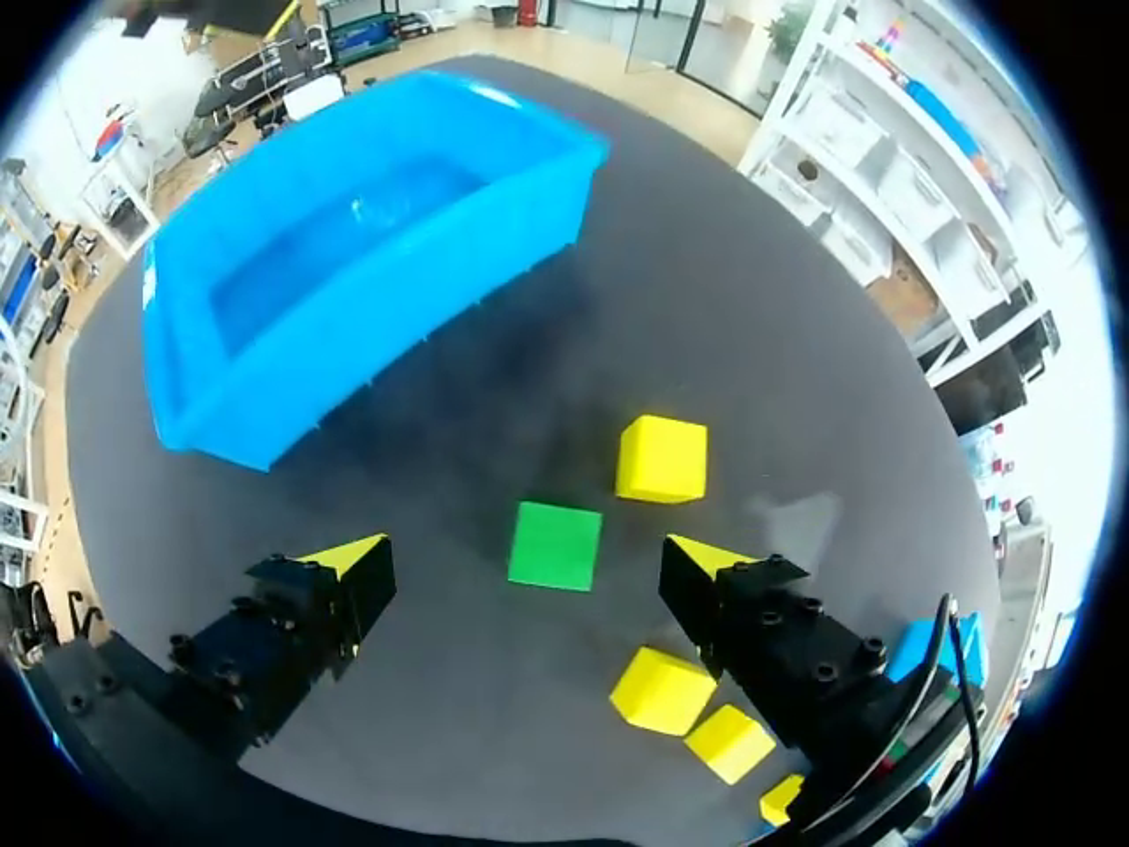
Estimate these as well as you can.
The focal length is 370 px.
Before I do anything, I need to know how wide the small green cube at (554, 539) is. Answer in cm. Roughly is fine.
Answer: ~3 centimeters.
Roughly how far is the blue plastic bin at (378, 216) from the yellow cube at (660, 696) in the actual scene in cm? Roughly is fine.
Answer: ~29 centimeters.
